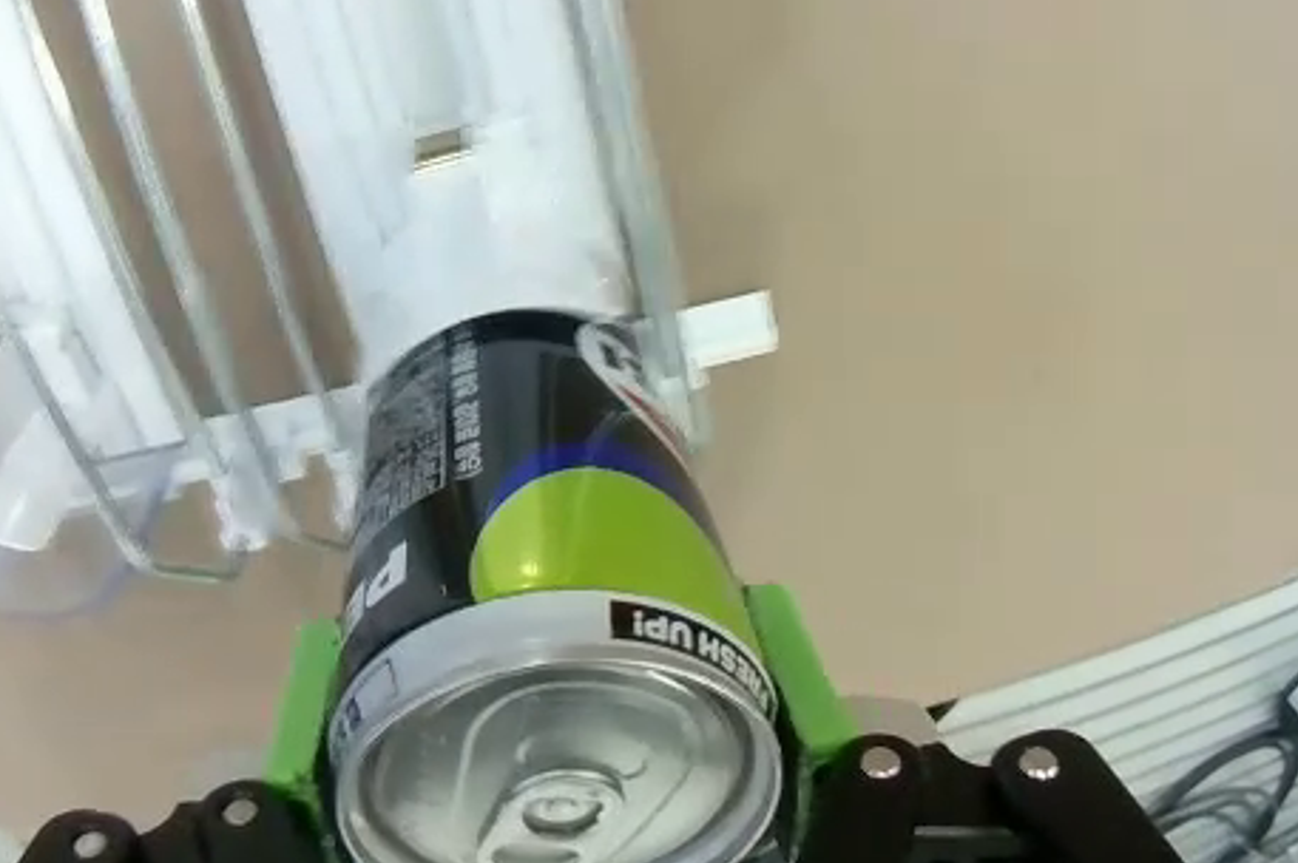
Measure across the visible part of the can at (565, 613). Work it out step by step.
Real span: about 4.9 cm
Edges: (345, 641), (740, 592)
Span in the image = sqrt((740 - 345)^2 + (641 - 592)^2) = 398 px
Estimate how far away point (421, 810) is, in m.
0.11
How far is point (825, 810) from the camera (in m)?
0.09
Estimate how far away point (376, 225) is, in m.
0.23
